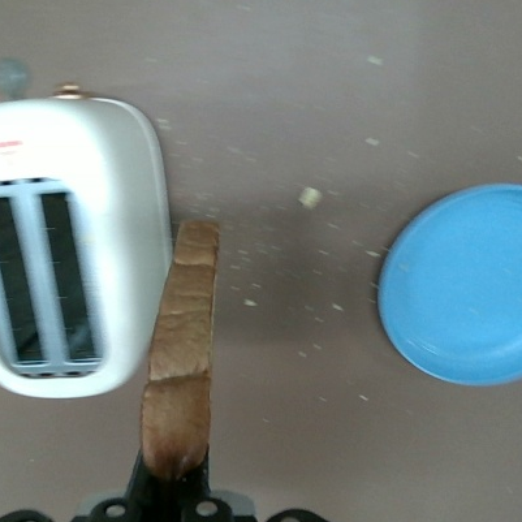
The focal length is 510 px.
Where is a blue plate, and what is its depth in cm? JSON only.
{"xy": [491, 280], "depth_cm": 48.8}
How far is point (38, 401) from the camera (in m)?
0.58
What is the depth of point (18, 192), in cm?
34.5
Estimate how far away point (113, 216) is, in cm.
34.7
